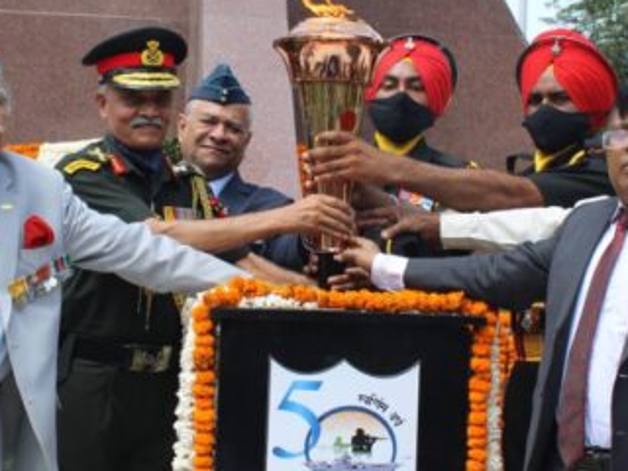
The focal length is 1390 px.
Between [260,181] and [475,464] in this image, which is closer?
[475,464]

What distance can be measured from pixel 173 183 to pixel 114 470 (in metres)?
0.88

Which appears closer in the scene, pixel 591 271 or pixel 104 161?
pixel 591 271

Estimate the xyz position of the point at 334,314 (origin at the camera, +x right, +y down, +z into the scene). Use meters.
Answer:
(0.05, 0.19, 3.35)

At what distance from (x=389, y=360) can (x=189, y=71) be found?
582 cm

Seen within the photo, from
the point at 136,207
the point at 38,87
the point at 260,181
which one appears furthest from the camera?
the point at 38,87

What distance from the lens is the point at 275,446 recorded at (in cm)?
334

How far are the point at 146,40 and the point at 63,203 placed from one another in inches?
29.0

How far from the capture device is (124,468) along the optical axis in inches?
150

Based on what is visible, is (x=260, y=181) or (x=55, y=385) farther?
(x=260, y=181)

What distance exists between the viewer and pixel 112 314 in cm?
384

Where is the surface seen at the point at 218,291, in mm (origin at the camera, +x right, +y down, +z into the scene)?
(-231, 135, 3363)

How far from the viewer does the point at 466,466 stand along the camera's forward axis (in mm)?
3385

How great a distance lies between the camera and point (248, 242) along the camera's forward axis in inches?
145

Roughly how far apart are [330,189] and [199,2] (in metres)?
5.55

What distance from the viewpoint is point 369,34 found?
3.50 m

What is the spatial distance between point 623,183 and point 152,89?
1.48 metres

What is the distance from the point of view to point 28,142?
30.3ft

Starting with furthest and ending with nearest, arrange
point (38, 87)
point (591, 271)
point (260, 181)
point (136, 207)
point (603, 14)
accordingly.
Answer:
point (603, 14)
point (38, 87)
point (260, 181)
point (136, 207)
point (591, 271)

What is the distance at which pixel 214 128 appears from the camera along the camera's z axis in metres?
4.53

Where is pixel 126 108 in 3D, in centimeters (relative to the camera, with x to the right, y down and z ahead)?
(-55, -37, 403)

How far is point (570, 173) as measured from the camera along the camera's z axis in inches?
161

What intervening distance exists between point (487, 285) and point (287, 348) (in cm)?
51
